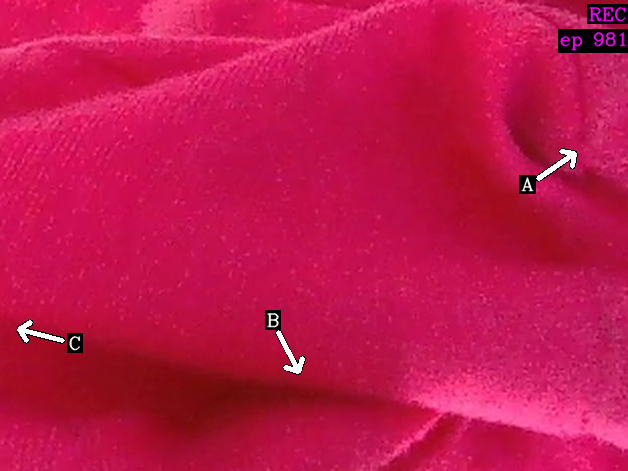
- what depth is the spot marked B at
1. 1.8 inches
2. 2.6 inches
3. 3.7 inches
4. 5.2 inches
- 3. 3.7 inches
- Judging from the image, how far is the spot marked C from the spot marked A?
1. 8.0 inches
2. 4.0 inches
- 2. 4.0 inches
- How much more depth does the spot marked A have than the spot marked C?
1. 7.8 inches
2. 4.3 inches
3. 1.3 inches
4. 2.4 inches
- 4. 2.4 inches
